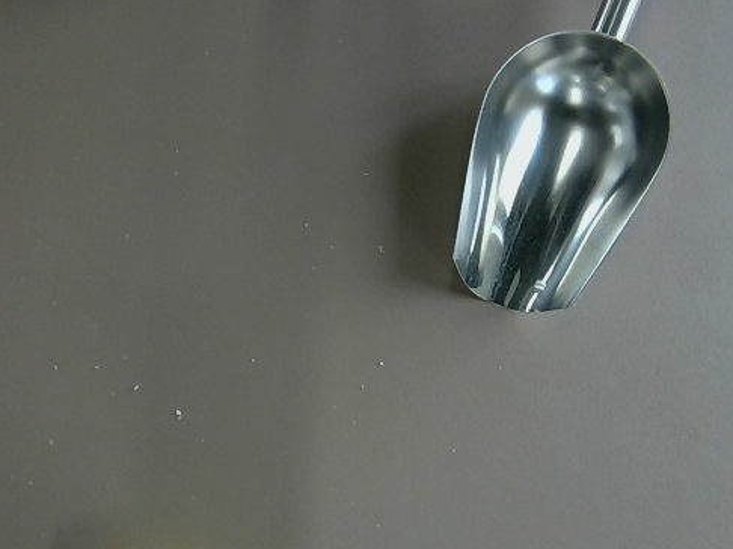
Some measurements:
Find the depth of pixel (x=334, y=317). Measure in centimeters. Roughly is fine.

39 centimeters

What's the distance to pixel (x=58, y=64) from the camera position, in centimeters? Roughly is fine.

40 centimeters

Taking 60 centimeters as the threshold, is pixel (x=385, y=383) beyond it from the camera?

no

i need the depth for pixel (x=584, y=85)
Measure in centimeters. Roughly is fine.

37 centimeters

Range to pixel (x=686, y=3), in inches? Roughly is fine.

16 inches

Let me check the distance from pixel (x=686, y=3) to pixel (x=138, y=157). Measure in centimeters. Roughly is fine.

33 centimeters

